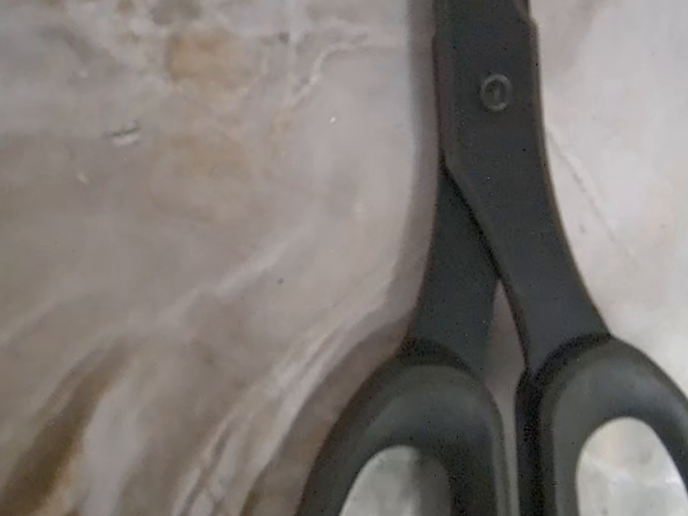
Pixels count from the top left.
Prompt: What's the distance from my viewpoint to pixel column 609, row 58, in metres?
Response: Approximately 0.103 m

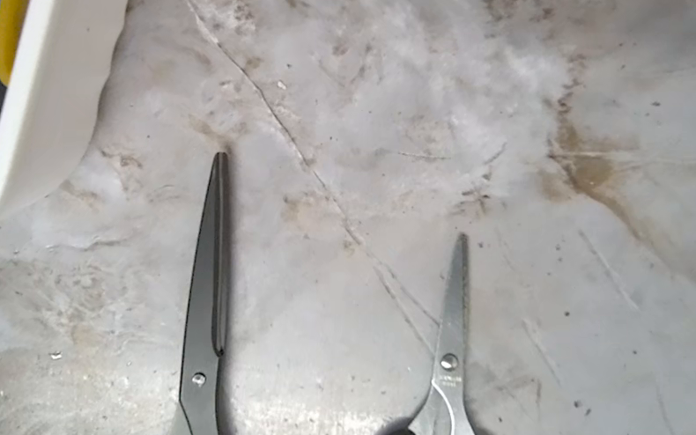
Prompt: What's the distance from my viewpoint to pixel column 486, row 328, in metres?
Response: Approximately 0.208 m

